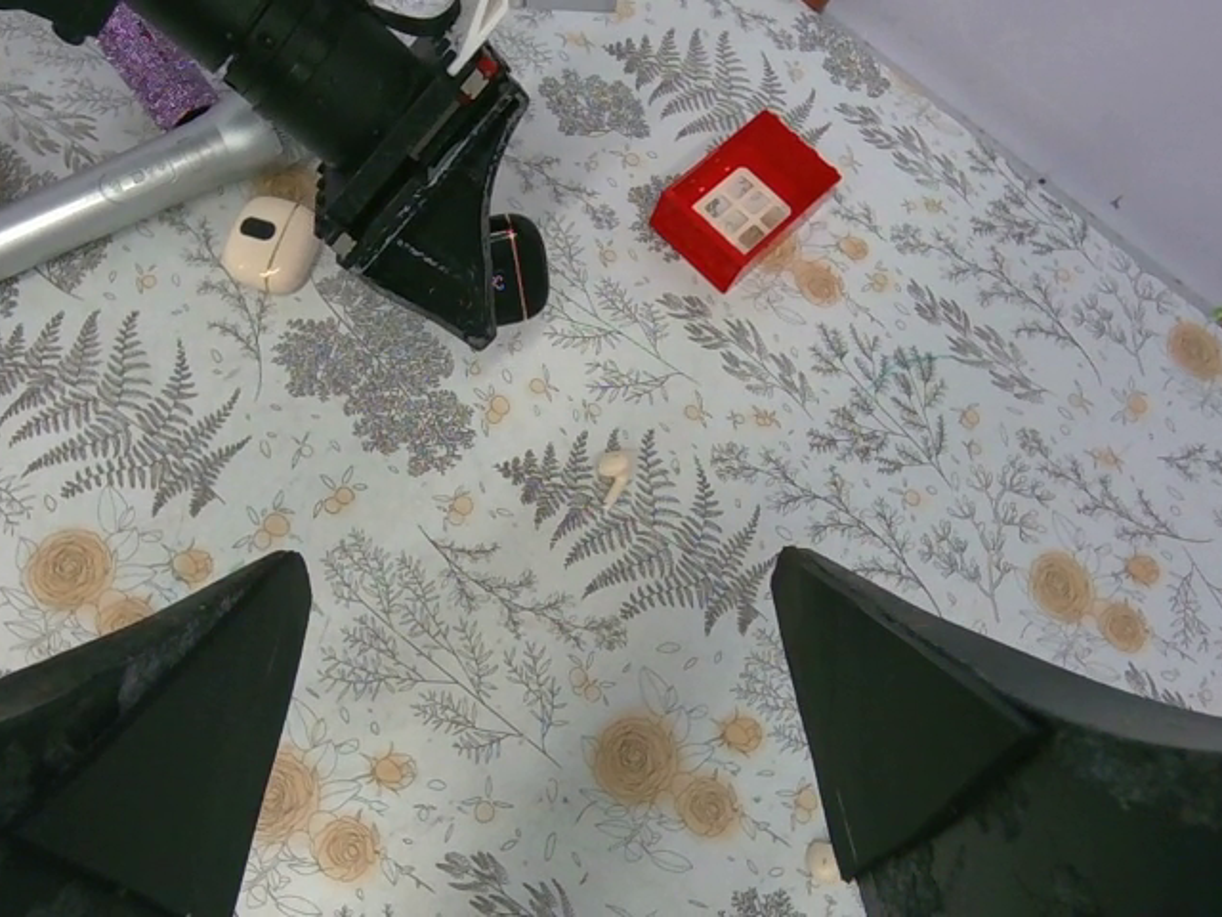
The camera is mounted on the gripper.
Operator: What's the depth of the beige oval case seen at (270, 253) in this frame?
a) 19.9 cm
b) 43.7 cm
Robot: b) 43.7 cm
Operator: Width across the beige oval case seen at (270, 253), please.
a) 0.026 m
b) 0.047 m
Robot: b) 0.047 m
